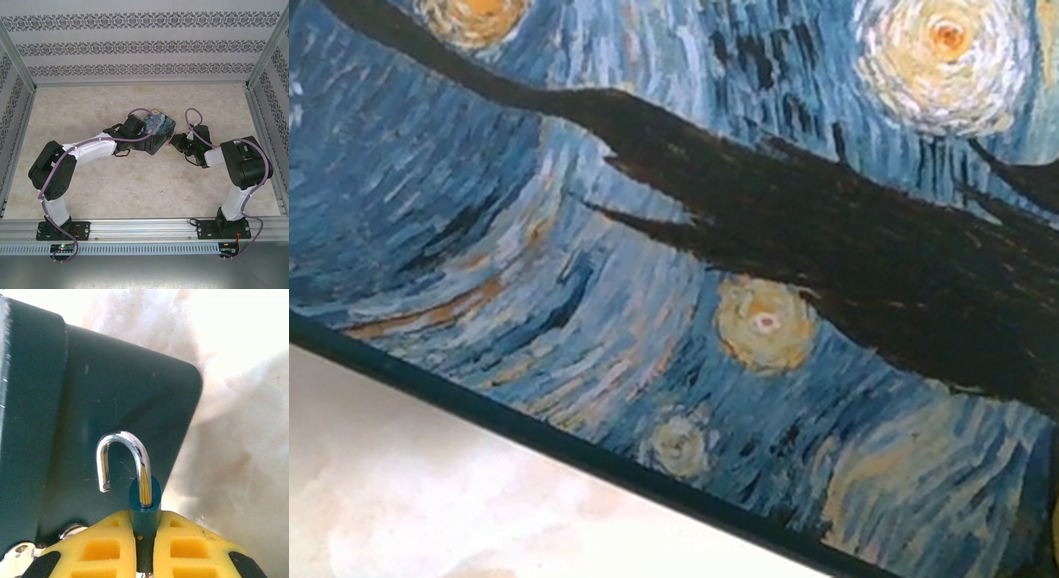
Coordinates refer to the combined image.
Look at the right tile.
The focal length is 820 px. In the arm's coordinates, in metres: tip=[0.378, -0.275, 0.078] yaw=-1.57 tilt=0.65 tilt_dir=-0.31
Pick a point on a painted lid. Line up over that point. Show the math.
Painted lid: at (839, 104)
Spot straight below the gripper: (661, 494)
Offset right in the image: about 0.019 m
Offset up in the image: about 0.044 m
Image right, in the arm's axes = (cos(yaw), sin(yaw)) = (cos(-1.57), sin(-1.57)) = (0.001, -1.000)
Image up, in the arm's axes = (-sin(yaw), cos(yaw)) = (1.000, 0.001)
Move = offset right * image right + offset up * image up = 0.019 * (0.001, -1.000) + 0.044 * (1.000, 0.001) = (0.044, -0.019) m
Target = tip + move = (0.378, -0.275) + (0.044, -0.019) = (0.422, -0.294) m
Length of the move = sqrt(0.044^2 + (-0.019)^2) = 0.048 m
Already lined up (within 0.02 m)? 0.048 >= 0.02, so no
